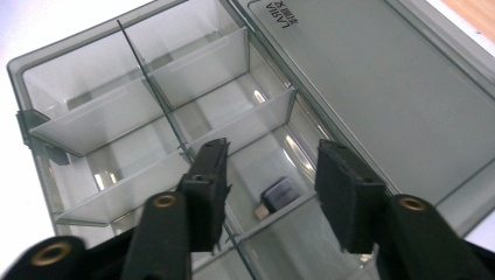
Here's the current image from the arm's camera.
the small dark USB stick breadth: 0.5 inches
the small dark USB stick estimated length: 1.1 inches
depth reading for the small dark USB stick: 5.9 inches
